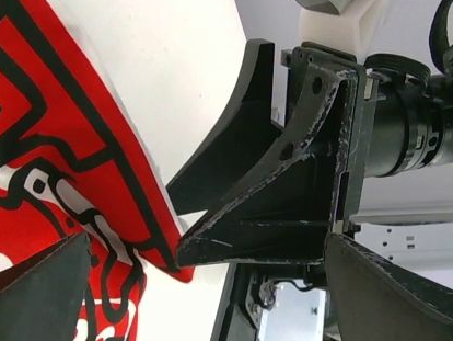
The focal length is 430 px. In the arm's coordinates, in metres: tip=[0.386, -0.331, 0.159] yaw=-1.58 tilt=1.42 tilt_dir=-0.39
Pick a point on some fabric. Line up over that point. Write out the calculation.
Fabric: pixel (0, 149)
Spot straight below the gripper: (11, 253)
Offset right in the image ≈ -0.001 m
Offset up in the image ≈ 0.048 m
Image right, in the arm's axes = (cos(yaw), sin(yaw)) = (cos(-1.58), sin(-1.58)) = (-0.009, -1.000)
Image up, in the arm's axes = (-sin(yaw), cos(yaw)) = (1.000, -0.009)
Move = offset right * image right + offset up * image up = -0.001 * (-0.009, -1.000) + 0.048 * (1.000, -0.009) = (0.048, 0.001) m
Goal = tip + move = (0.386, -0.331) + (0.048, 0.001) = (0.434, -0.330) m
Length of the move = sqrt(0.048^2 + 0.001^2) = 0.048 m
Lined up before moving (within 0.02 m)? 0.048 >= 0.02, so no
